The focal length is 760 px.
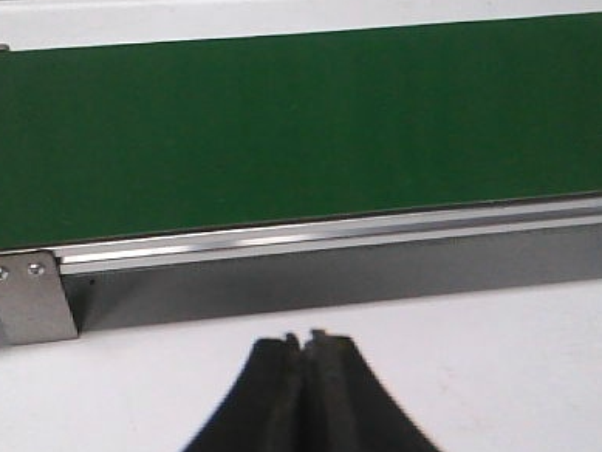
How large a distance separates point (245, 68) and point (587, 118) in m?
0.19

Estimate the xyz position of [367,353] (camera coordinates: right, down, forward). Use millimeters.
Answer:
(34, 65, 385)

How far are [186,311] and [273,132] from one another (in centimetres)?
10.5

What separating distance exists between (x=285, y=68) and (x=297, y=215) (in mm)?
113

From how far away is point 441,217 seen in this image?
35.9 cm

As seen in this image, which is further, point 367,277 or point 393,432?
point 367,277

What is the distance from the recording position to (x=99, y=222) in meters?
0.35

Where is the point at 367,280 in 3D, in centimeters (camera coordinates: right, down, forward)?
(3.7, 3.0, 41.7)

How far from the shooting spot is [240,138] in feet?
1.27

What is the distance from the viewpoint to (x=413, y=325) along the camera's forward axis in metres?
0.40

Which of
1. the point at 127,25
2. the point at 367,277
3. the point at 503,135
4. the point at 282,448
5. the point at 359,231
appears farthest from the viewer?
the point at 127,25

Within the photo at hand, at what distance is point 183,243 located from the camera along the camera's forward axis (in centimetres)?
34.8

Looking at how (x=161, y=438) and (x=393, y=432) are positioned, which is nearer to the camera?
(x=393, y=432)

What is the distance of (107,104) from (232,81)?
0.226ft

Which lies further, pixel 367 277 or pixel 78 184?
pixel 367 277

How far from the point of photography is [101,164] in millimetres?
373

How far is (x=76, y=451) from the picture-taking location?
0.35 meters

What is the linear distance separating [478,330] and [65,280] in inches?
8.64

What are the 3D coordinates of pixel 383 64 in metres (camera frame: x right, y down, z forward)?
(0.047, -0.092, 0.431)

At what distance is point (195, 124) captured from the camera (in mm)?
395

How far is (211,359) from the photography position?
15.01 inches

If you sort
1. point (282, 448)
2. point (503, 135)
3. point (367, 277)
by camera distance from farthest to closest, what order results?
1. point (367, 277)
2. point (503, 135)
3. point (282, 448)

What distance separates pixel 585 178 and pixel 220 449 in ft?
1.07
